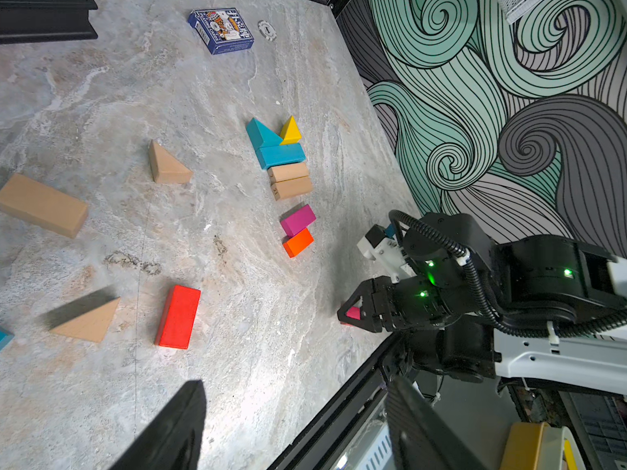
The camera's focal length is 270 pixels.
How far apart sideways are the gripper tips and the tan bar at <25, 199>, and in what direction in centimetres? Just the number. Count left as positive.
+23.8
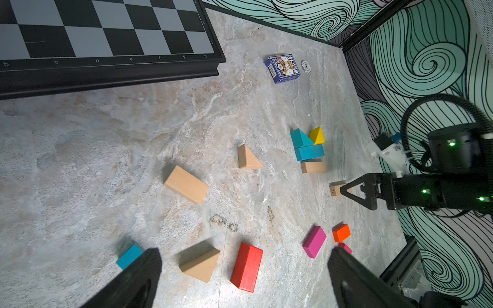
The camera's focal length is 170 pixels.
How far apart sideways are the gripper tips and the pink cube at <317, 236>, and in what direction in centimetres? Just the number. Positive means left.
-16.1
